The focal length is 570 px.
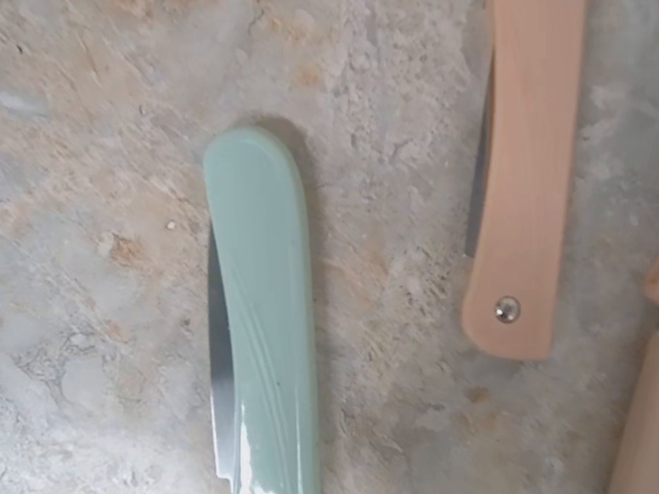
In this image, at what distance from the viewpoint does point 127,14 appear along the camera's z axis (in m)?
0.150

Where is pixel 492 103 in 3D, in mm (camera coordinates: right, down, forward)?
(39, -31, 137)

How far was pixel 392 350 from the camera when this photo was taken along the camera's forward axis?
0.474ft

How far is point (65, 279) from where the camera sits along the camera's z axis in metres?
0.149

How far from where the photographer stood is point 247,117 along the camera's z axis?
0.148 meters

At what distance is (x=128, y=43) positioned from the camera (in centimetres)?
15.0

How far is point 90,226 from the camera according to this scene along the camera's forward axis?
0.489 feet

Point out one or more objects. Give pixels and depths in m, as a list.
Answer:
- teal knife (263,340): 0.135 m

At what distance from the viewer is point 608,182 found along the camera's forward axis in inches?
5.62

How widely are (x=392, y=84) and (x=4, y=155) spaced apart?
0.099 metres

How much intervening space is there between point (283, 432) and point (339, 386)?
19 mm

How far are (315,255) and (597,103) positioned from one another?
8.0cm

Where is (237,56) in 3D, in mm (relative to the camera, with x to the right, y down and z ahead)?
(-23, -43, 148)

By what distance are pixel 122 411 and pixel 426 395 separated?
0.078 meters

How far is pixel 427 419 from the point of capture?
14.3 centimetres
